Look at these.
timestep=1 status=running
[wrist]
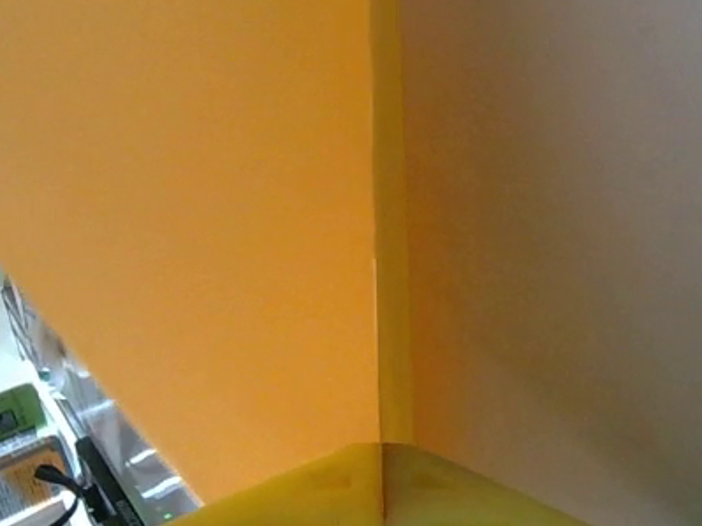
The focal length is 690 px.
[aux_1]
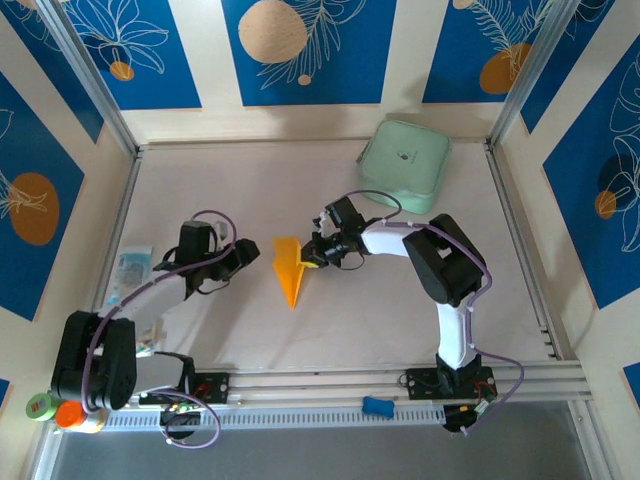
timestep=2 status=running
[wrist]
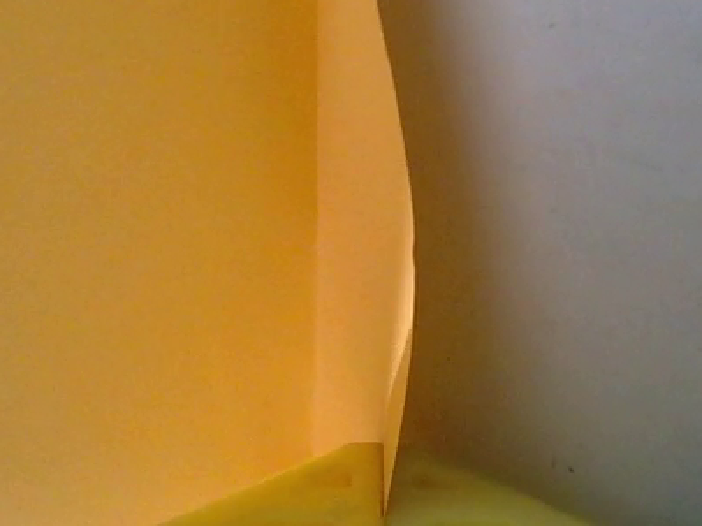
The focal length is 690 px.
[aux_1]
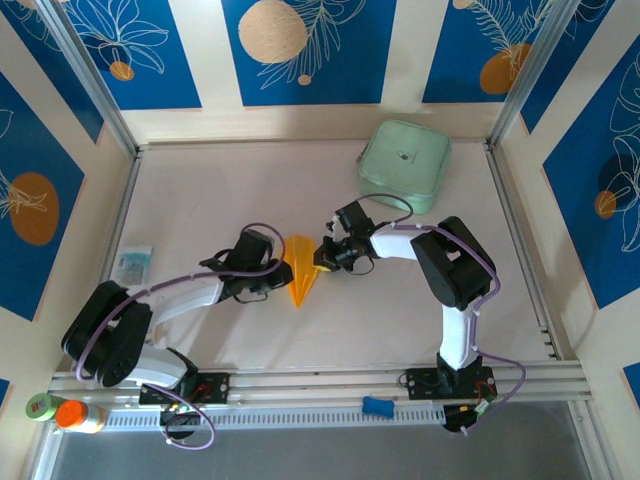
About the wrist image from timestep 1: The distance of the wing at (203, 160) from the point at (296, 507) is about 70mm.
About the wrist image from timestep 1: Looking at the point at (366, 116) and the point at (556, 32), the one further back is the point at (366, 116).
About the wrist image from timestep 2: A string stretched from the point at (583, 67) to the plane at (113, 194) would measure 65mm.
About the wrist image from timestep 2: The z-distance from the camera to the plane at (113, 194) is 96mm.
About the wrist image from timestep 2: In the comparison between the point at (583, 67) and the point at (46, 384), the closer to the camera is the point at (583, 67).
